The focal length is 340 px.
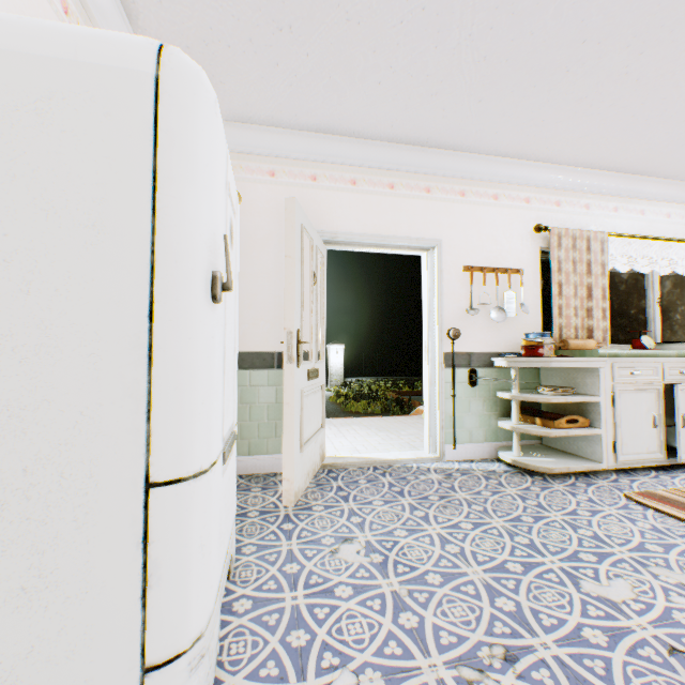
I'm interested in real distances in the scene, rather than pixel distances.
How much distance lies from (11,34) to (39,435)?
106cm

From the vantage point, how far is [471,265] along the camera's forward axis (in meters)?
3.63

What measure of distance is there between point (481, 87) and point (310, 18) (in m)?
1.41

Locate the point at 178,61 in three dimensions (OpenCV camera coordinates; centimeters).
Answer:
(-48, -83, 101)

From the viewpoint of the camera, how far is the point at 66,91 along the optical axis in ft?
3.02

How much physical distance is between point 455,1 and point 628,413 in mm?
3503

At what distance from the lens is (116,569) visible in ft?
2.94

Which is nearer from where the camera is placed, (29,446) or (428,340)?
(29,446)

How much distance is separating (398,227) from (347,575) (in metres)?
3.03

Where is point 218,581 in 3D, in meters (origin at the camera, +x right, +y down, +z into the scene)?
(-0.44, 0.85, 1.22)

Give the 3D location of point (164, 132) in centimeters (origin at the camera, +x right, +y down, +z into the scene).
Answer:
(-51, -60, 97)

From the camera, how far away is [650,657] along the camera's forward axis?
3.97 feet

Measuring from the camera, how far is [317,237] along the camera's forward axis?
3.08 meters

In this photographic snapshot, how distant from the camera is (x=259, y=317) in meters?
3.22

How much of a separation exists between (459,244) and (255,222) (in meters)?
2.13

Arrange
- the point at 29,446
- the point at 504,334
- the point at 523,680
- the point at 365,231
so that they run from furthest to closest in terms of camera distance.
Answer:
the point at 504,334 > the point at 365,231 > the point at 523,680 > the point at 29,446

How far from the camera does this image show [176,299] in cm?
97

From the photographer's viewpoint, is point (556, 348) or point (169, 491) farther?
point (556, 348)

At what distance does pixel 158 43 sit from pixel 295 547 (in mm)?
2241

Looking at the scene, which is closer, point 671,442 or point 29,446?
point 29,446

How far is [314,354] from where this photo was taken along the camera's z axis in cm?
292

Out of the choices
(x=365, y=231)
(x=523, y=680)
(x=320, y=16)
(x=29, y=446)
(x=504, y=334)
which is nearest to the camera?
(x=29, y=446)

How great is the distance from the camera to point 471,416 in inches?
142
